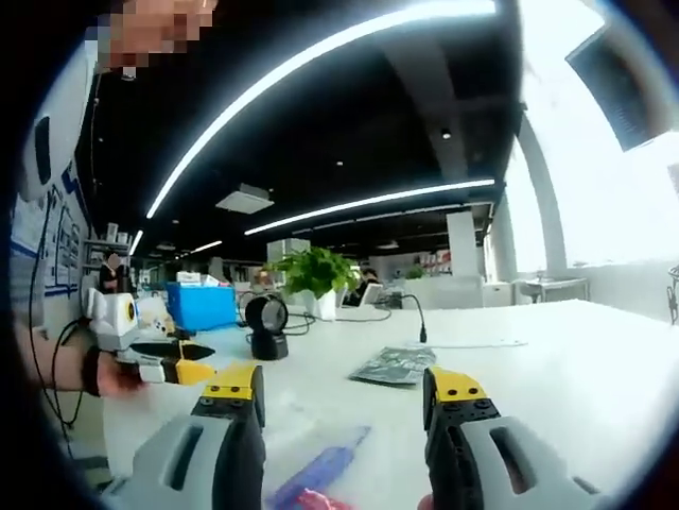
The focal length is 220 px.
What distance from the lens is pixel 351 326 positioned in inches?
29.48

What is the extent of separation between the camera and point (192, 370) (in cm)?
18.5

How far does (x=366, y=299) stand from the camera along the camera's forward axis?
291.0cm

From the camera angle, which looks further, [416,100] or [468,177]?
[468,177]

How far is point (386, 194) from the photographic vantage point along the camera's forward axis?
4.16 m

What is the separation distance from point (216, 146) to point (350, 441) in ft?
11.23

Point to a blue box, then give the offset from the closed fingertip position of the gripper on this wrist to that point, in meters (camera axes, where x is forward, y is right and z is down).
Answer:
[202,306], offset (0.459, -0.491, 0.086)

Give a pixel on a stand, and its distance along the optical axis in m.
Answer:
(265,322), 0.415 m

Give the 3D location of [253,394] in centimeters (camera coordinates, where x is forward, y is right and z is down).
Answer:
(7.6, -4.3, 5.6)

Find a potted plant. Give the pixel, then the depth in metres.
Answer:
[313, 271], 0.912 metres

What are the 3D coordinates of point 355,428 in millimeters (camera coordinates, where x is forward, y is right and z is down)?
(188, 2, 174)

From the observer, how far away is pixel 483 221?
207.55 inches

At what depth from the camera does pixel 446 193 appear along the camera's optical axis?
14.204 feet

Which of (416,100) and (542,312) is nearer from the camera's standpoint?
(542,312)

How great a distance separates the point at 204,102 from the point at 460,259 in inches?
221.61

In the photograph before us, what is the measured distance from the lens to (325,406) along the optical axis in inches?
9.45

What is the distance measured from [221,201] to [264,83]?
9.791 feet

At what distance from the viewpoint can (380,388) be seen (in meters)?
0.29

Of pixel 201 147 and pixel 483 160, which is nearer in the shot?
pixel 201 147

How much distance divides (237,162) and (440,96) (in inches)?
115.33

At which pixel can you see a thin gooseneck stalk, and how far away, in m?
(423, 332), 0.500 m

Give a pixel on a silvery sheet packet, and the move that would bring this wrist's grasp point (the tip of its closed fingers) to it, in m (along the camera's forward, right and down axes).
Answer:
(395, 367), offset (0.227, 0.061, 0.126)
